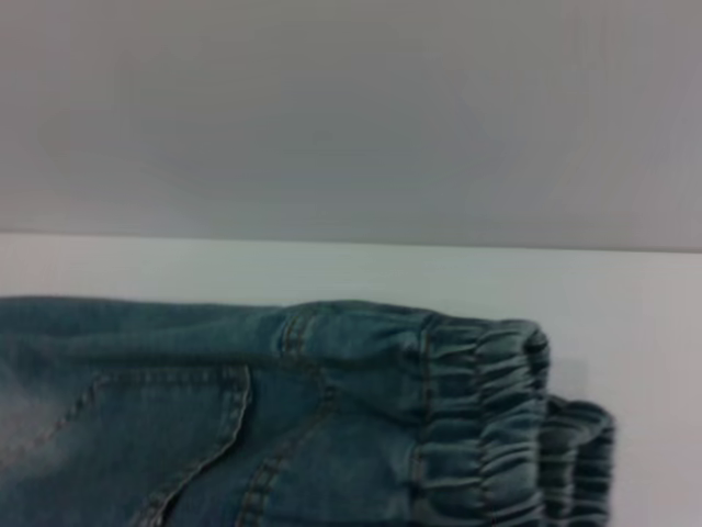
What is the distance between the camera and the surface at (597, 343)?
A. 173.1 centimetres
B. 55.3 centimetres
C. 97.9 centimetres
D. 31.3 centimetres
D.
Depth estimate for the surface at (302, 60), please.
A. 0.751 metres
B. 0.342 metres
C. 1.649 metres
B.
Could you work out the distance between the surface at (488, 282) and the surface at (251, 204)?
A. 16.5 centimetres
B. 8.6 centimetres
A.
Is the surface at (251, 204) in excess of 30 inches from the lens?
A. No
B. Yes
A.
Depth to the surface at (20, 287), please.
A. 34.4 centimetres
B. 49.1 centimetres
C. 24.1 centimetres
B.
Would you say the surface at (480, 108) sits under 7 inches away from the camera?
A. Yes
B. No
B.
